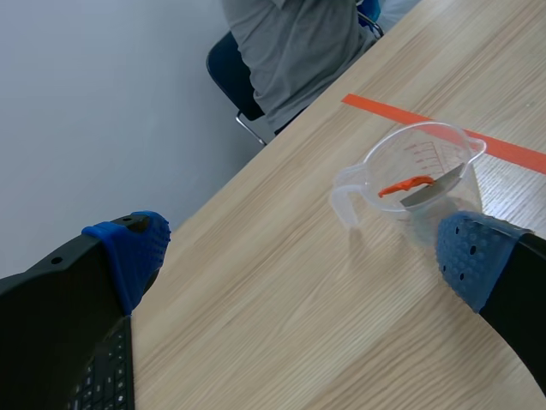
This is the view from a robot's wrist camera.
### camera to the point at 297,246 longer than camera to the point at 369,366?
yes

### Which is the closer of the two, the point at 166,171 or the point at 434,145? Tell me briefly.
Going with the point at 434,145.

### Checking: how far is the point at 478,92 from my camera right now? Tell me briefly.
That's 397 mm.

